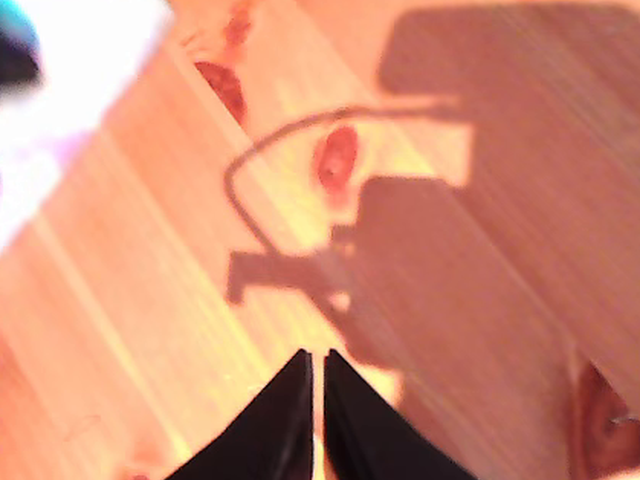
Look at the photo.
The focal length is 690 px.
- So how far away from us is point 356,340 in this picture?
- Around 26 cm.
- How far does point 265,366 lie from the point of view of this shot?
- Around 27 cm.
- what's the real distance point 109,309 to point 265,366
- Around 7 cm.
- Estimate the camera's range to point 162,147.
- Around 29 cm.
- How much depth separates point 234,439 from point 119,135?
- Around 20 cm.
